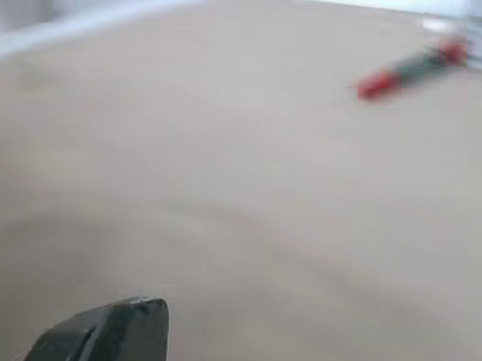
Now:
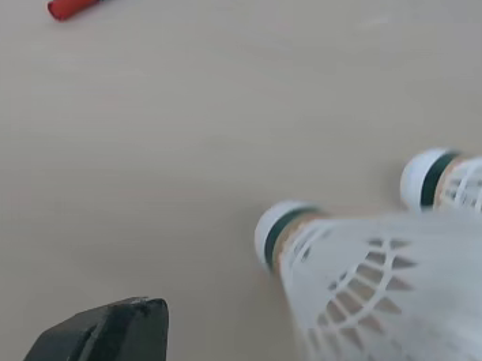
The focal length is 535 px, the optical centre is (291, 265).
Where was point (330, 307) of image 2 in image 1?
out of view
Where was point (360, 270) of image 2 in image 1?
out of view
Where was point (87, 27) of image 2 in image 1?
[388, 112]
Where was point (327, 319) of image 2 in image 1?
out of view
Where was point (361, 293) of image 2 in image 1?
out of view
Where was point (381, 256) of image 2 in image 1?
out of view
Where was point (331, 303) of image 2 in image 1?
out of view
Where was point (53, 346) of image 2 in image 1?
on the gripper
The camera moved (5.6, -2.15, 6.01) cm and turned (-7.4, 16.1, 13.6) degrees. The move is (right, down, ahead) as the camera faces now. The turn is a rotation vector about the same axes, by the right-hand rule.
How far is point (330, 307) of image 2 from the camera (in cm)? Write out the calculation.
In image 1: out of view, so can't triangulate
Depth by eye ≈ 16.6 cm
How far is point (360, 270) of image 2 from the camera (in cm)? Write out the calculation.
In image 1: out of view, so can't triangulate
Depth by eye ≈ 16.7 cm
